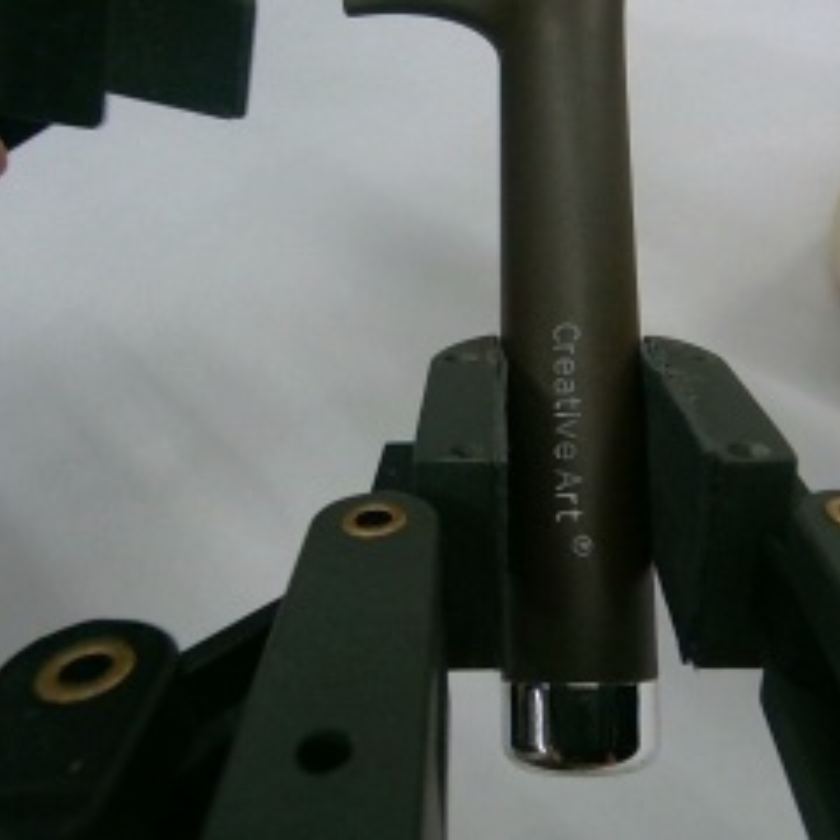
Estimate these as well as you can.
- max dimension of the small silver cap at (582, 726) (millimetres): 16
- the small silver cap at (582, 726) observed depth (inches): 3.1
